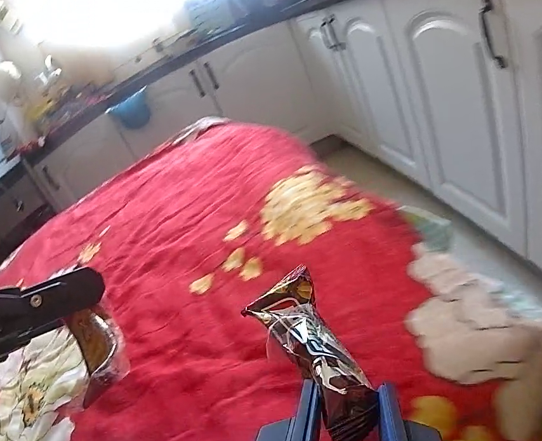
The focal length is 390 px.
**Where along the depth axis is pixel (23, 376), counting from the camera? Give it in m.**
0.268 meters

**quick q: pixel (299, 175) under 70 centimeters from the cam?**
yes

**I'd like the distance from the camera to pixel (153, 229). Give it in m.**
0.366 meters

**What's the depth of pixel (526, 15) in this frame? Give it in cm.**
42.4 centimeters

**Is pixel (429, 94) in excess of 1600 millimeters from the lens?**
no

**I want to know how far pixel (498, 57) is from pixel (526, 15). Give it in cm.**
10.7 centimeters

